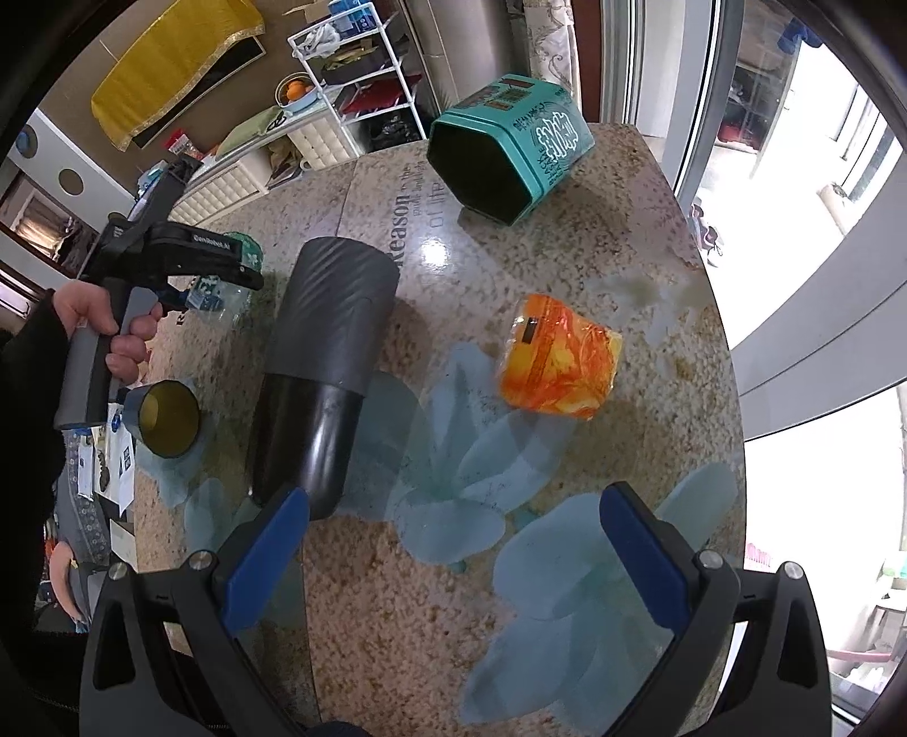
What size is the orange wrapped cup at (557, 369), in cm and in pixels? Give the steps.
Actual size: about 5.5 cm
Edge pixels: (542, 413), (577, 313)
Size in the image = sqrt((577 - 542)^2 + (413 - 313)^2) = 106 px
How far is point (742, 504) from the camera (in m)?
0.17
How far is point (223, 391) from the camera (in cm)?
28.4
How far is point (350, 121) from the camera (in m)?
1.04
